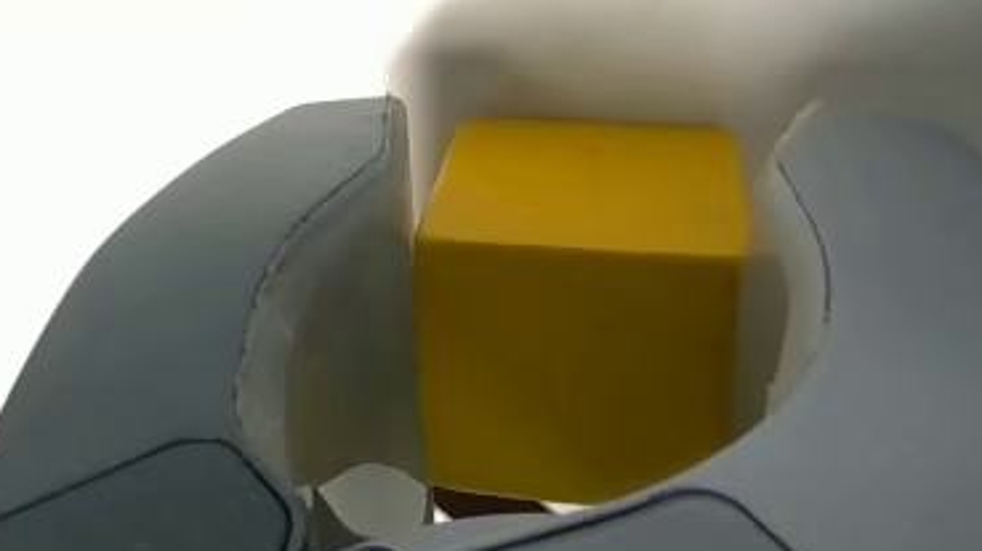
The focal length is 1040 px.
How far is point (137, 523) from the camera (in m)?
0.07
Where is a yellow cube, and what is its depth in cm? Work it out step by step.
Location: (578, 312)
Opposite edges: (416, 305), (738, 317)
Apparent size = √((738 − 416)² + (317 − 305)²) = 322 px
Real size ≈ 3.8 cm
Depth = focal length × real size ÷ apparent size = 1040 × 3.8 ÷ 322 = 12.3 cm
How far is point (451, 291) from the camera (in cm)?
12.6
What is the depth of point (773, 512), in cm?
6.4
